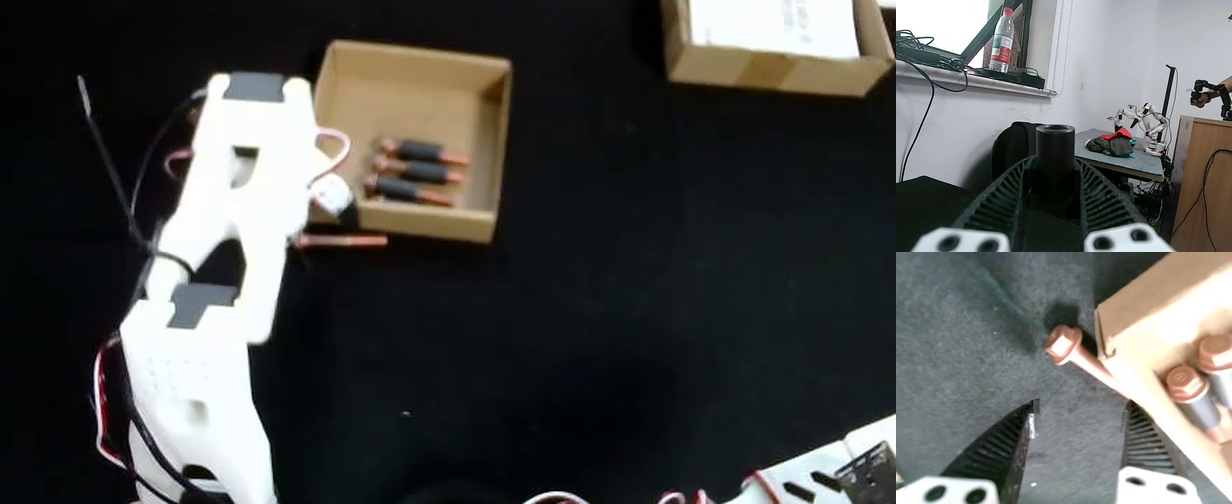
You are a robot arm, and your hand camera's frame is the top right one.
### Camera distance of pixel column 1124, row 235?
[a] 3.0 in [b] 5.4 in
a

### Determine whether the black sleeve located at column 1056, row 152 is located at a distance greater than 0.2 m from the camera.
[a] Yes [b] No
b

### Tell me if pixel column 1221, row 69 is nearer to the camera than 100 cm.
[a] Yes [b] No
b

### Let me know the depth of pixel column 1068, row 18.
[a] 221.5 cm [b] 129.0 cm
b

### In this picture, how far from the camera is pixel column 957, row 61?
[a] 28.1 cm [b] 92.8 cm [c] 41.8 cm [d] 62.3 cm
d

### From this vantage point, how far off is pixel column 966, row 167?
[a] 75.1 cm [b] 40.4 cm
a

